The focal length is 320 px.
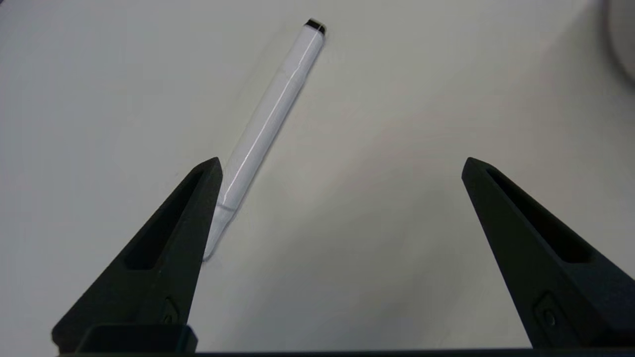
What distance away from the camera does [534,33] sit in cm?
19.0

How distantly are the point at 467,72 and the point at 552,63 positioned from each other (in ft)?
0.17

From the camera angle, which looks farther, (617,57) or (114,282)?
(617,57)

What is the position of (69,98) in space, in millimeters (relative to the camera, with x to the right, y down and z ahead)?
(-164, -55, 206)

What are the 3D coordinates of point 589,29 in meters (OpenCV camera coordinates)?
(0.159, -0.091, 0.189)

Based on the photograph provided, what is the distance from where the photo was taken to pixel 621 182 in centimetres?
18.4

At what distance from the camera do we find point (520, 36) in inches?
7.51

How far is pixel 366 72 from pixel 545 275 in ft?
0.50

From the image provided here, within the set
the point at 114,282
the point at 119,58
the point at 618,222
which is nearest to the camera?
the point at 114,282

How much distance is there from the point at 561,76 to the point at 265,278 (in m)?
0.21

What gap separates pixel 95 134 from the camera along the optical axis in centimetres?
20.3

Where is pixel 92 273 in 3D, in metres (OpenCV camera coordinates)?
(-0.145, 0.058, 0.200)

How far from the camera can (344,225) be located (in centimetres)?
19.2

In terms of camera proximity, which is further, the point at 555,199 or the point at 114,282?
the point at 555,199

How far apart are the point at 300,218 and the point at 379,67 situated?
0.340ft

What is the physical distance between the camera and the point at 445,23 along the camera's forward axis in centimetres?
19.4

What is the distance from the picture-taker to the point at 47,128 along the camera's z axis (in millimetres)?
206

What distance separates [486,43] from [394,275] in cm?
15.0

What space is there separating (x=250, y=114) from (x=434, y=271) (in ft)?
0.48

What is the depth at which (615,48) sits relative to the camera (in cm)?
18.7

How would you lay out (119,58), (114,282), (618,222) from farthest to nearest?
(119,58) → (618,222) → (114,282)

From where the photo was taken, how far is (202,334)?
7.65 inches
